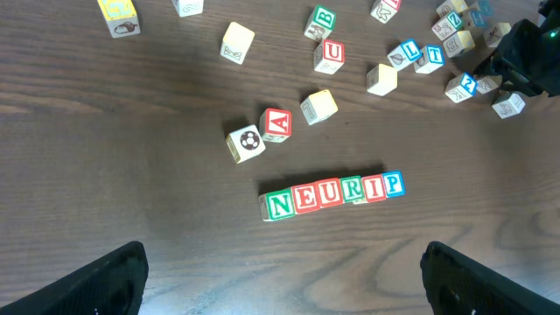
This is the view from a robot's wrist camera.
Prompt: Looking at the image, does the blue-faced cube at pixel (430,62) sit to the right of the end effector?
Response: Yes.

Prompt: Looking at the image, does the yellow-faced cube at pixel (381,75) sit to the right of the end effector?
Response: Yes.

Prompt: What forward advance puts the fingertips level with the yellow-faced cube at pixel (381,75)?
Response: 0.324 meters.

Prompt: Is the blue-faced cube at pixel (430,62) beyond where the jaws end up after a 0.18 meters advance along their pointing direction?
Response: Yes.

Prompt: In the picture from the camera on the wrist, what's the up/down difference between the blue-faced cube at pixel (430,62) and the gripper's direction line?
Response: Up 0.014 meters.

